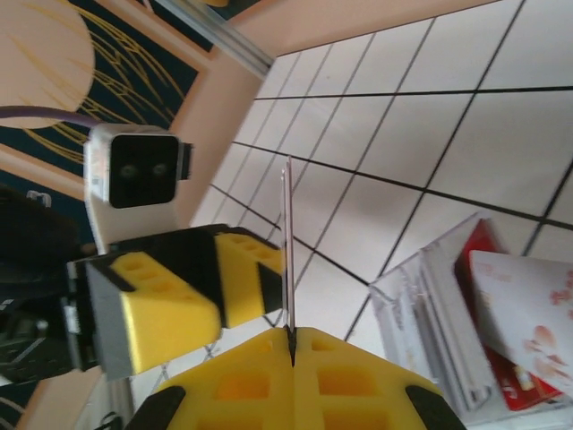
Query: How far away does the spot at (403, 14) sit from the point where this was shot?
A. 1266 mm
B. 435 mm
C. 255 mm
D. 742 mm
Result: B.
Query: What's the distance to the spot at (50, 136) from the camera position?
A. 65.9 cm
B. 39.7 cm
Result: A.
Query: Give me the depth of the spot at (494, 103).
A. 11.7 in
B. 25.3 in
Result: A.
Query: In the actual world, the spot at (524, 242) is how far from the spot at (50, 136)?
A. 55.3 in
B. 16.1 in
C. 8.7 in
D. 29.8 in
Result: D.
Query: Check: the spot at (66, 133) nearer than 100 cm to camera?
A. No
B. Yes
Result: B.
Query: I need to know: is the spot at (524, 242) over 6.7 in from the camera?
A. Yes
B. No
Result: A.
